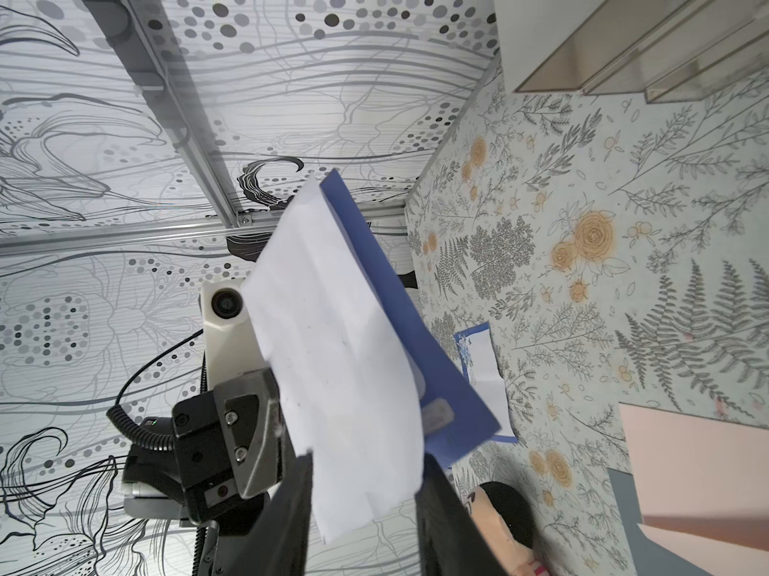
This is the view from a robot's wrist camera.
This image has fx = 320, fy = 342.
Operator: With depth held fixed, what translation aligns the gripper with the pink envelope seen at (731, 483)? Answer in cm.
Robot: Correction is 25.9 centimetres to the right and 12.9 centimetres down.
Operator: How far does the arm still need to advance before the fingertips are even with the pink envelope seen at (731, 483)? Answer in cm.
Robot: Approx. 8.6 centimetres.
